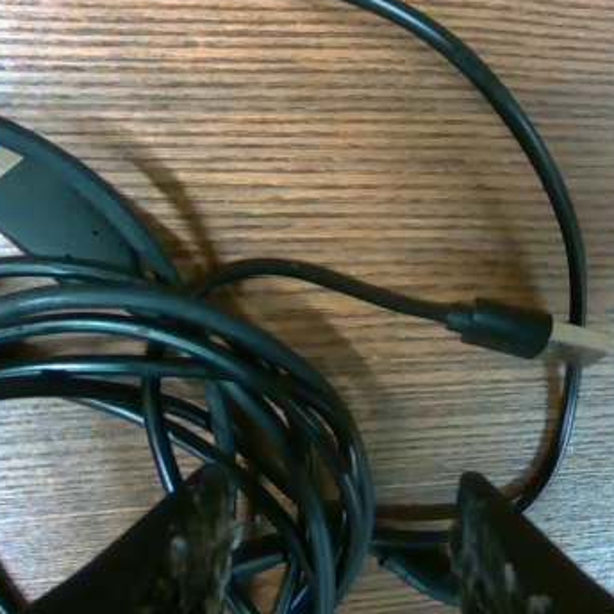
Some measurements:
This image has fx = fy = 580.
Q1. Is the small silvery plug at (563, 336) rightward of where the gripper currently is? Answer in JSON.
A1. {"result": true}

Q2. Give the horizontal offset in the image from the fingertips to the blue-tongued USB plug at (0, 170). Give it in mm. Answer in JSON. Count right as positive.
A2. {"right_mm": -63}

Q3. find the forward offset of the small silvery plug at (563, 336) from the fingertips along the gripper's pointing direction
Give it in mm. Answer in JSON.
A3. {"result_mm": 37}

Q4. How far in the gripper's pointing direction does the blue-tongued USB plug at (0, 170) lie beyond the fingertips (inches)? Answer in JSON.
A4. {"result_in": 1.4}

